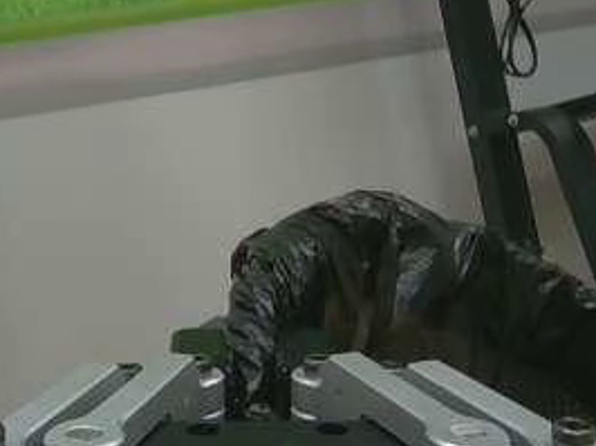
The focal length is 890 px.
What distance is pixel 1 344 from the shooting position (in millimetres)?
951

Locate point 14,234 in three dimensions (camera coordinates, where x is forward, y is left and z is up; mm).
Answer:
(958, 315, -13)

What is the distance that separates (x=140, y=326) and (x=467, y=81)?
0.463m

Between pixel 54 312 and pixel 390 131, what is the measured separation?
46.6 cm

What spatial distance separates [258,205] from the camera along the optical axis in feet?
3.470

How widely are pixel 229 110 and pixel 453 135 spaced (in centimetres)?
29.8

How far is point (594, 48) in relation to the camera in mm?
1226

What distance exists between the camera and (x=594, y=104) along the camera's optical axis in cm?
90.4

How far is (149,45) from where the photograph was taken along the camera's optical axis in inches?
39.98

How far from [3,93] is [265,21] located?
327 mm

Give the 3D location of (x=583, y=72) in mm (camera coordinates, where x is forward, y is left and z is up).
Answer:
(1219, -382, 204)

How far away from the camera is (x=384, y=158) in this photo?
111.5 centimetres

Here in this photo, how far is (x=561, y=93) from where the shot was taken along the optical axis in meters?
1.203

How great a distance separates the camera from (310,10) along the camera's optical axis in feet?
3.567

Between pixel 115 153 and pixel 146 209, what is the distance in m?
0.074

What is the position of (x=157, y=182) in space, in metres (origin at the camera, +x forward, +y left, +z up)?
(1.016, 0.164, 0.047)

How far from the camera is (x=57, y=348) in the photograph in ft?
3.189
